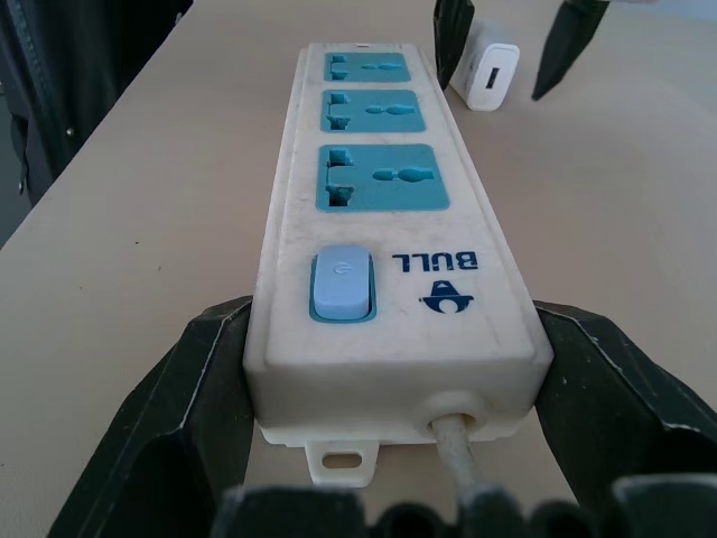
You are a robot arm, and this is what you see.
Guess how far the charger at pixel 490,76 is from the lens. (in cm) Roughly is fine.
Roughly 23 cm from the viewpoint.

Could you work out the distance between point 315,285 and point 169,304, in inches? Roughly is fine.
Best guess: 3 in.

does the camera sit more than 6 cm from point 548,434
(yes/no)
yes

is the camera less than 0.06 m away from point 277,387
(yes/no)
no

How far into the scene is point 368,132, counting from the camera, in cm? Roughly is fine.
Around 13 cm.

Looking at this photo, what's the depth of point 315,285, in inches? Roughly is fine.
Its depth is about 3 in.

